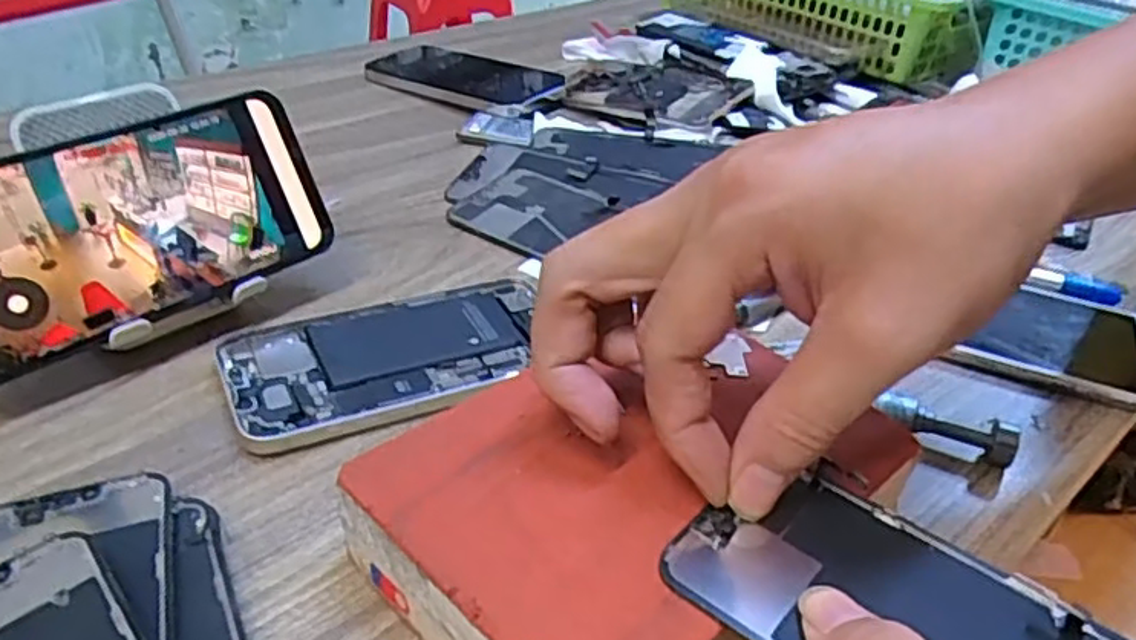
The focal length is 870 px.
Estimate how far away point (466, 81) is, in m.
0.640
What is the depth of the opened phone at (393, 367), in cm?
36.8
